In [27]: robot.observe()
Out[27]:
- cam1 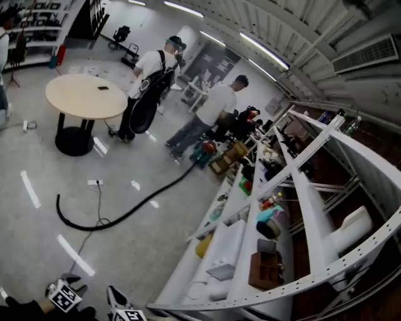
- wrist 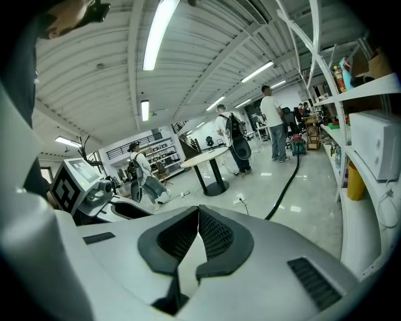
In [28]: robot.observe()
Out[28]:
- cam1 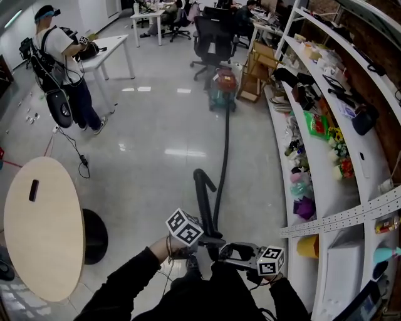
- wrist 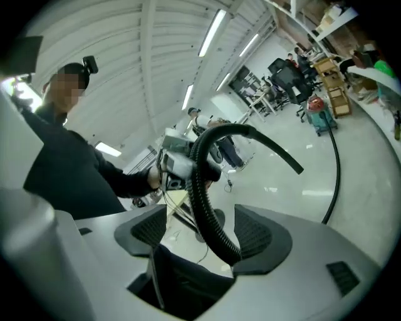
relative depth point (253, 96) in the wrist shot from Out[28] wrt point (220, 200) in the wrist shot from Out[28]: 1.1 m
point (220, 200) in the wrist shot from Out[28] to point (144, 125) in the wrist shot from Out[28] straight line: 3.4 m
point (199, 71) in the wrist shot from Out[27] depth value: 1.9 m
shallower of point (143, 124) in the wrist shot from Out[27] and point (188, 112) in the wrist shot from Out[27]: Point (143, 124) in the wrist shot from Out[27]
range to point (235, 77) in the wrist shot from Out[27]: 2.4 m
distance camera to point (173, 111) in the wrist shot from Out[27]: 3.3 m
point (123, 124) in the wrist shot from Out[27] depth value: 2.7 m
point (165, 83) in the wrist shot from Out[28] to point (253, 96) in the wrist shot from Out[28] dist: 2.8 m
